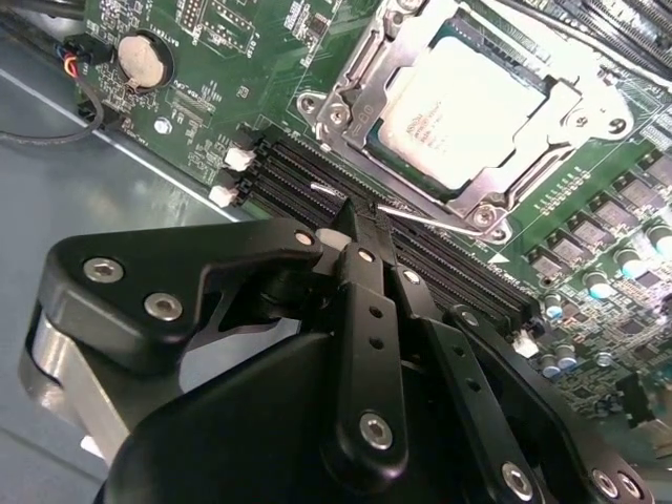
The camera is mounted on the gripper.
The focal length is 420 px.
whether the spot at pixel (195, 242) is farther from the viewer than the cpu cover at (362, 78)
No.
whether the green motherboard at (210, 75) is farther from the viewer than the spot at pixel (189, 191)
No.
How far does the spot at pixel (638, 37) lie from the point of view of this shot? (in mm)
About 124 millimeters.
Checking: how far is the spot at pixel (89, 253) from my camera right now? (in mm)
About 71 millimeters.
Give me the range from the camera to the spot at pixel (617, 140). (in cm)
About 14.2 centimeters.
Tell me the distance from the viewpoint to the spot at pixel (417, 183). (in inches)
About 6.5 inches.
